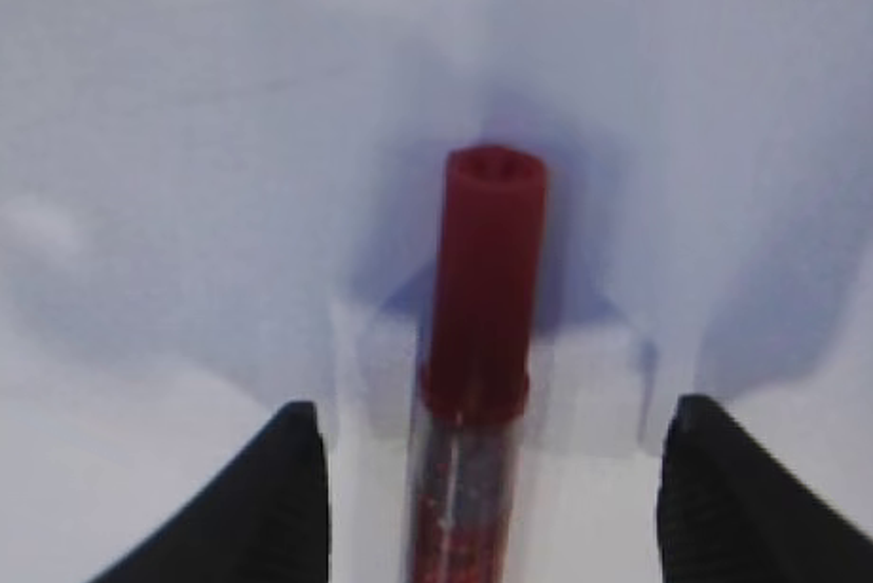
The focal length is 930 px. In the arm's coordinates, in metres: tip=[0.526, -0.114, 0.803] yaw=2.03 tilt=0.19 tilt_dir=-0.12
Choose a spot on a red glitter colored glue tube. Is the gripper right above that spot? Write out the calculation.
Red glitter colored glue tube: at (471, 458)
Going straight down, the gripper lands at: (488, 426)
Gap right in the image ~ -0.002 m
Gap up in the image ~ 0.001 m
Image right, in the arm's axes = (cos(yaw), sin(yaw)) = (cos(2.03), sin(2.03)) = (-0.443, 0.896)
Image up, in the arm's axes = (-sin(yaw), cos(yaw)) = (-0.896, -0.443)
Move = gap right * image right + gap up * image up = -0.002 * (-0.443, 0.896) + 0.001 * (-0.896, -0.443) = (0.000, -0.002) m
New position = tip + move = (0.526, -0.114) + (0.000, -0.002) = (0.526, -0.116) m
Length of the move = sqrt(0.000**2 + (-0.002)**2) = 0.002 m
Lined up (within 0.02 m)? 0.002 < 0.02, so yes
